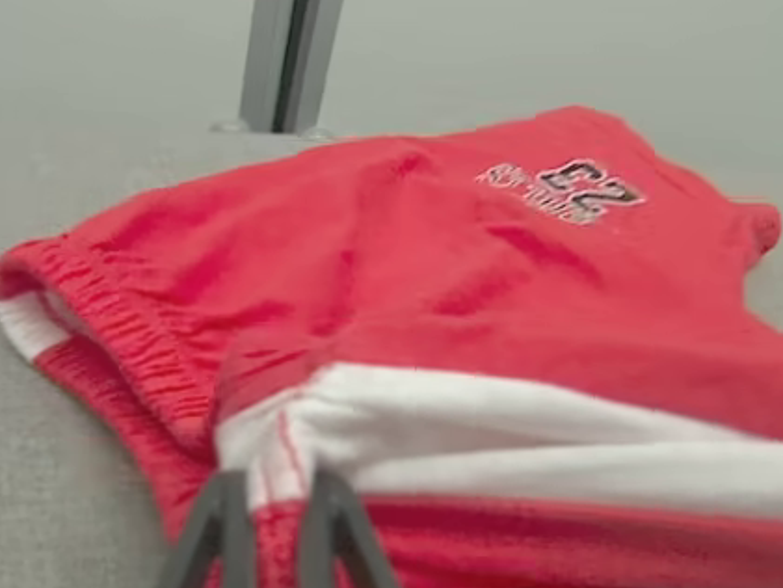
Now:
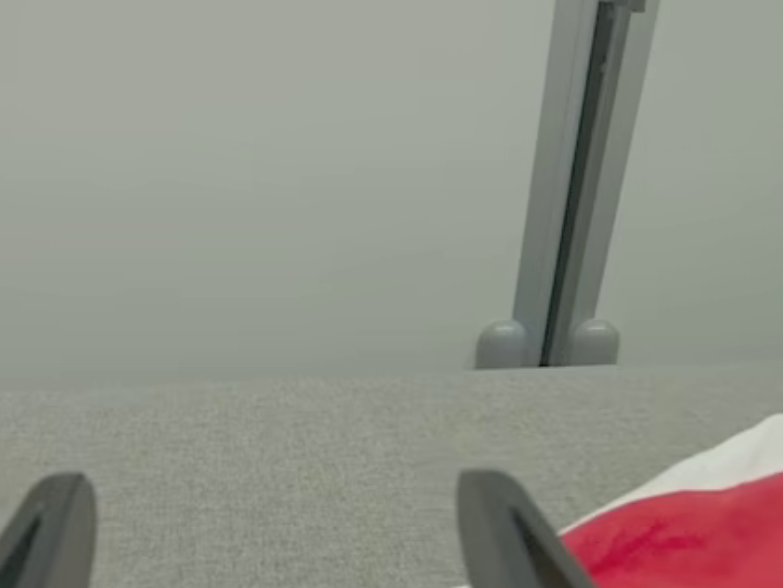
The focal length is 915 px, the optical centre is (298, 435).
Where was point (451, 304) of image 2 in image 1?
[179, 98]
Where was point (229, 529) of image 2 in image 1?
out of view
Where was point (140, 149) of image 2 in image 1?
out of view
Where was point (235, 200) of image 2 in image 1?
out of view
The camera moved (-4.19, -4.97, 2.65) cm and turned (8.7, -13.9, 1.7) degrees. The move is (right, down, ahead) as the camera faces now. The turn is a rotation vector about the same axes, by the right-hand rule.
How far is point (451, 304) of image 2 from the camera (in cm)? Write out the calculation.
Same point in image 1: (179, 98)
Lens distortion: small
Without the rotation = (179, 98) rotated by (-8.7, 13.9, -1.7) degrees = (395, 250)
Parallax in x = 395 - 451 = -56 px
Pixels from centre = 395 - 298 = 97 px
Depth = (focal length * move right - pixels from centre * move ahead) / parallax = (915 * (-4.19) - 97 * 2.65) / (-56) = (-3833.85 - 257.05) / (-56) = -4090.9 / (-56) = 73.1 cm
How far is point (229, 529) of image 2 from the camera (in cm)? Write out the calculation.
Same point in image 1: out of view, so can't triangulate
Estimated depth ≈ 29.6 cm
